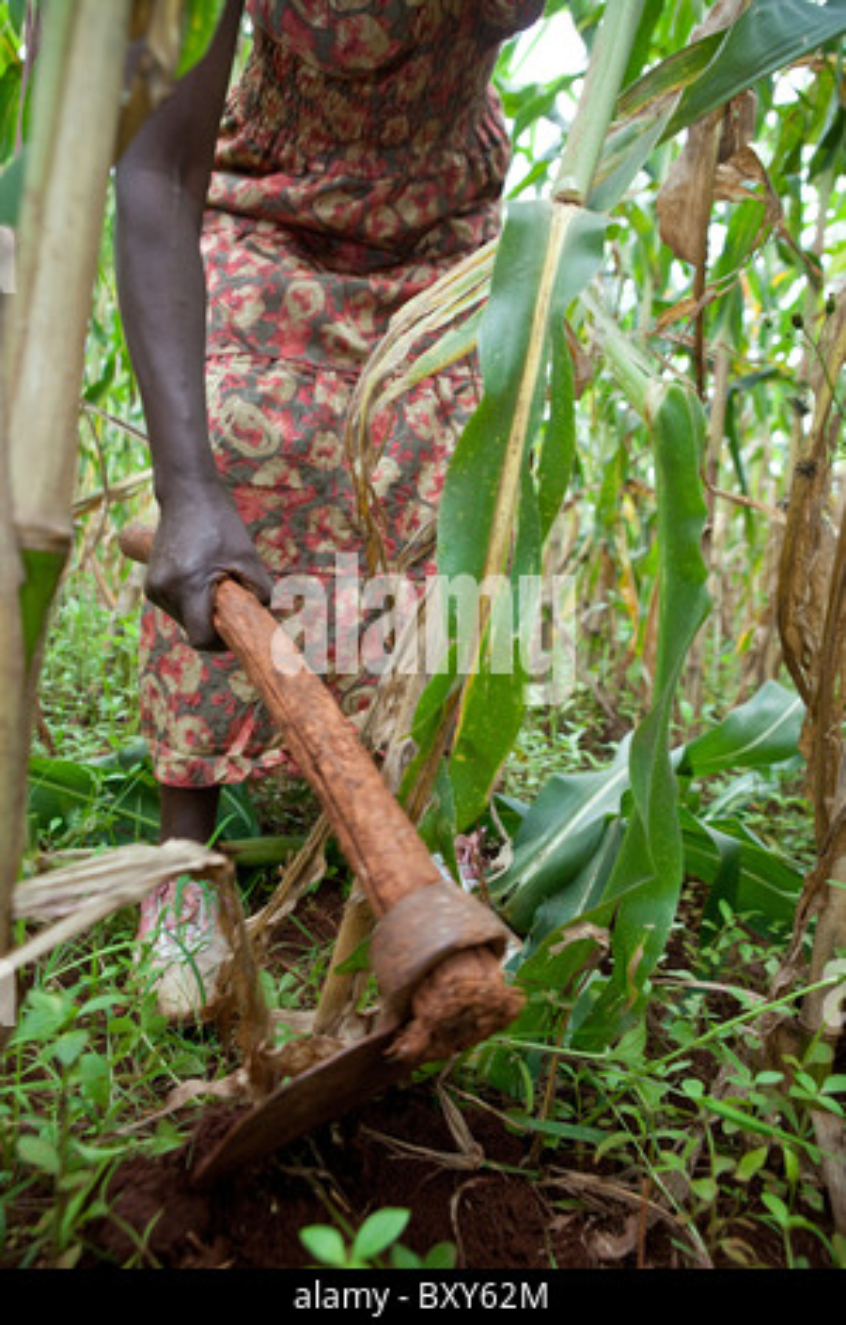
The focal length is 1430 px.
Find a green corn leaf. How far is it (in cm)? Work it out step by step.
Pixel: (652, 751)
Opposite edges: (613, 1038), (686, 390)
Apparent span = √((686 − 613)² + (1038 − 390)²) = 652 px
True span ≈ 47.3 cm
Depth = focal length × true span / apparent span = 1430 × 47.3 / 652 = 103.7 cm
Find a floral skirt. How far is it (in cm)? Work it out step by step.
Pixel: (294, 551)
Opposite edges: (187, 782), (463, 365)
Apparent span = √((463 − 187)² + (782 − 365)²) = 500 px
True span ≈ 55.6 cm
Depth = focal length × true span / apparent span = 1430 × 55.6 / 500 = 159.0 cm
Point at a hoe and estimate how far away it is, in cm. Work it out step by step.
Pixel: (399, 897)
Opposite edges: (235, 582), (399, 1078)
Apparent span = √((399 − 235)² + (1078 − 582)²) = 522 px
True span ≈ 32.3 cm
Depth = focal length × true span / apparent span = 1430 × 32.3 / 522 = 88.5 cm
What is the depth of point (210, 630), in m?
1.09
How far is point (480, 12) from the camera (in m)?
1.49
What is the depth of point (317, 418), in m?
1.58
